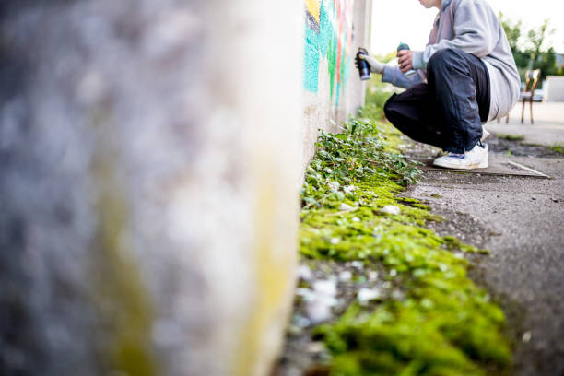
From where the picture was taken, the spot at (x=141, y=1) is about 38.9 inches away.
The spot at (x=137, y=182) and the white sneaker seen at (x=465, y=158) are 75.6 inches apart.
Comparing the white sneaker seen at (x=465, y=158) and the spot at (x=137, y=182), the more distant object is the white sneaker seen at (x=465, y=158).
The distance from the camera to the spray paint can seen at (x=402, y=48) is 101.9 inches.
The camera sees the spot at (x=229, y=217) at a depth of 38.4 inches.
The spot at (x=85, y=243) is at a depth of 38.6 inches.
